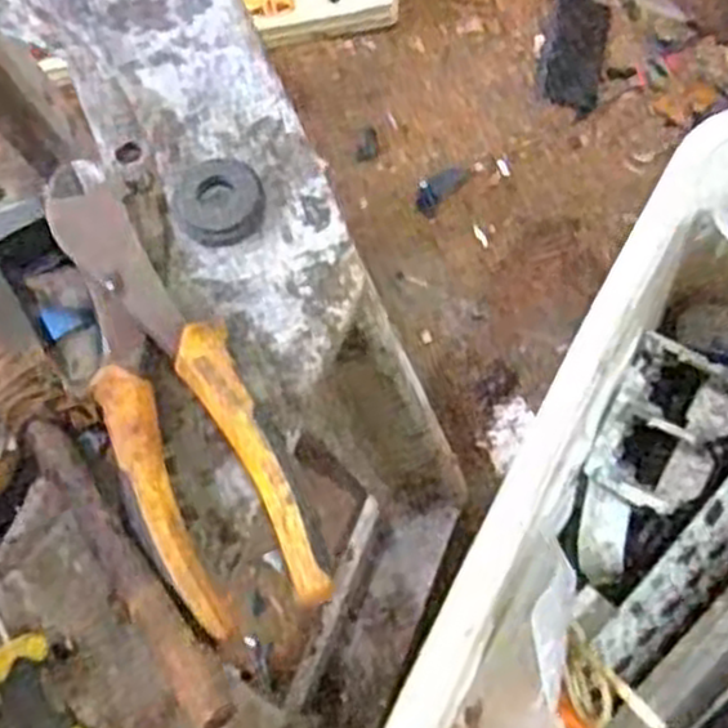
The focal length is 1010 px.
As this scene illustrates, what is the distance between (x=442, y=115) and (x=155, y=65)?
0.425 m

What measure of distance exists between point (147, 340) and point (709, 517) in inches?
11.65

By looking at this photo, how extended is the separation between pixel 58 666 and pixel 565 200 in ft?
1.795

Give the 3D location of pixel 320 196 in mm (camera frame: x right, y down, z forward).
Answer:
(-16, -61, 366)

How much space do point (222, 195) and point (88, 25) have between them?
9.5cm

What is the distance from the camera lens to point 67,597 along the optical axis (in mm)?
322

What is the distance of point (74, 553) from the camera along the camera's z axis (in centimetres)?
32.5

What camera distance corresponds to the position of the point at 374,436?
0.510m

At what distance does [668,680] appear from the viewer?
0.491 metres

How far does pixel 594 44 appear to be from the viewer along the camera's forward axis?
2.584ft

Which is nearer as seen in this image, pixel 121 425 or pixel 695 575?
pixel 121 425

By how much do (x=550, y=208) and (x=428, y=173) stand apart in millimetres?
97

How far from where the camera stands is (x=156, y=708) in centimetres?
31.6

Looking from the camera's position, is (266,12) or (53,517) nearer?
(53,517)

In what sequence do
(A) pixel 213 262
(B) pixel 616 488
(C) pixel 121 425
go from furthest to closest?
(B) pixel 616 488 > (A) pixel 213 262 > (C) pixel 121 425

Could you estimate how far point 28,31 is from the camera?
0.400 metres

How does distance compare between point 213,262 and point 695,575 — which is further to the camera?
point 695,575

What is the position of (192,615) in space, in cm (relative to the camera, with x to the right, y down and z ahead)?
(-4.9, 7.3, 29.8)

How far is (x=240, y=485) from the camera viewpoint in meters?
0.331

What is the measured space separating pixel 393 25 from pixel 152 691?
59.6cm

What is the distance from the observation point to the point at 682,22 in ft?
2.549

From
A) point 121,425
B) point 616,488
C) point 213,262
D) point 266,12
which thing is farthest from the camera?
point 266,12

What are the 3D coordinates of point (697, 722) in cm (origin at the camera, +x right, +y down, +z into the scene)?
(16.4, 17.5, 49.5)
